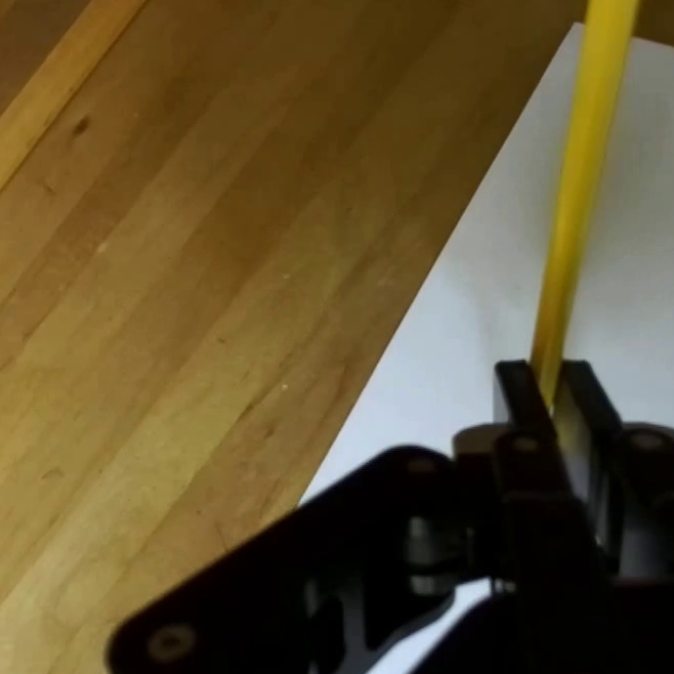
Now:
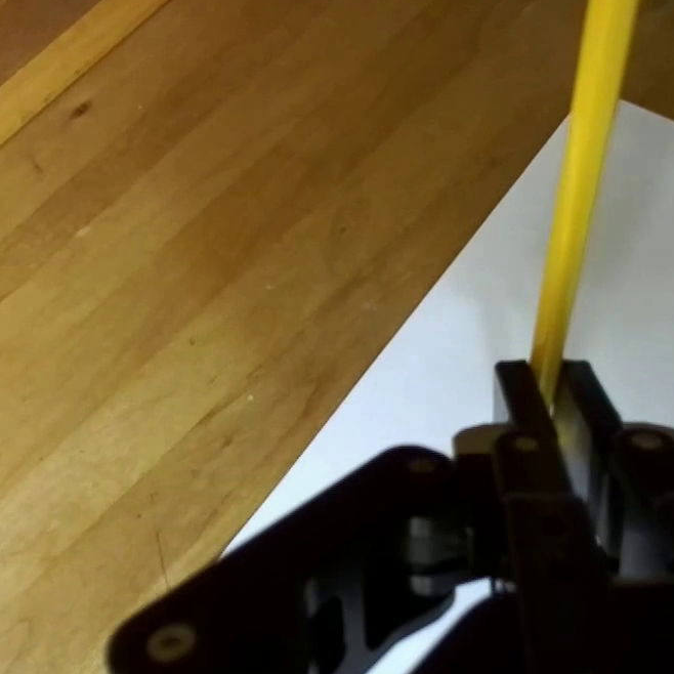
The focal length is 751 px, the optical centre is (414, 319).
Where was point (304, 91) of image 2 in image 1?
[291, 73]
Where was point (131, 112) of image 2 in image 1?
[128, 121]
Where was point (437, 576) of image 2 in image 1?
on the gripper
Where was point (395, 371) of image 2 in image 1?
[418, 342]
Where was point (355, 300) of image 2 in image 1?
[370, 277]
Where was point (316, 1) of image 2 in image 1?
out of view
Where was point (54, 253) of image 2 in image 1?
[80, 272]
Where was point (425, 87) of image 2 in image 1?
[409, 50]
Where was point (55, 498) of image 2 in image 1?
[120, 505]
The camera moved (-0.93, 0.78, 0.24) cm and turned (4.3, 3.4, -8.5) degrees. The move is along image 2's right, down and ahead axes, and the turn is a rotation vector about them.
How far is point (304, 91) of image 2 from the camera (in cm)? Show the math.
In image 1: (291, 73)
Lens distortion: small
Without the rotation = (291, 73) rotated by (-4.3, -3.4, 8.5) degrees = (281, 113)
Shift in x = 281 - 304 = -23 px
Pixels from centre = 281 - 414 = -133 px
Depth = (focal length · move right - pixels from centre · move ahead) / shift = (751 · (-0.93) - (-133) · 0.24) / (-23) = (-698.43 - (-31.92)) / (-23) = -666.51 / (-23) = 29.0 cm
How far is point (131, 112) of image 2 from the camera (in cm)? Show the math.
In image 1: (128, 121)
Lens distortion: small
Without the rotation = (128, 121) rotated by (-4.3, -3.4, 8.5) degrees = (111, 133)
Shift in y = 133 - 112 = 21 px
Pixels from centre = 133 - 319 = -186 px
Depth = (focal length · move down - pixels from centre · move ahead) / shift = (751 · 0.78 - (-186) · 0.24) / 21 = (585.78 - (-44.64)) / 21 = 630.42 / 21 = 30.0 cm
